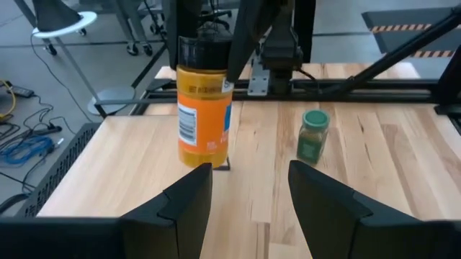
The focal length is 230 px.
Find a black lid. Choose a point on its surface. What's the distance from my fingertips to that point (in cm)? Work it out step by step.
Where the fingertips would meet: at (254, 172), depth ≈ 11.0 cm
Black lid: at (204, 50), depth ≈ 16.4 cm
Ahead = object depth - fingertip depth = 16.4 - 11.0 = 5.4 cm
Right of the fingertips ≈ -3.0 cm
Down from the fingertips ≈ -7.6 cm
Straight-line distance = sqrt(ahead^2 + right^2 + down^2) = sqrt(5.4^2 + (-3.0)^2 + (-7.6)^2) = 9.8 cm
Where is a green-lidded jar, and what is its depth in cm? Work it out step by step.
Location: (315, 118)
Edges: (299, 134), (326, 139)
Size in the image = sqrt((326 - 299)^2 + (139 - 134)^2) = 27 px
Physical size ≈ 4.7 cm
Depth = focal length * physical size / size in the image = 230 * 4.7 / 27 = 40.0 cm
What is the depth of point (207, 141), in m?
0.197
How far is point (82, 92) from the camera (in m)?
2.139
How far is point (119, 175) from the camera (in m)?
0.310
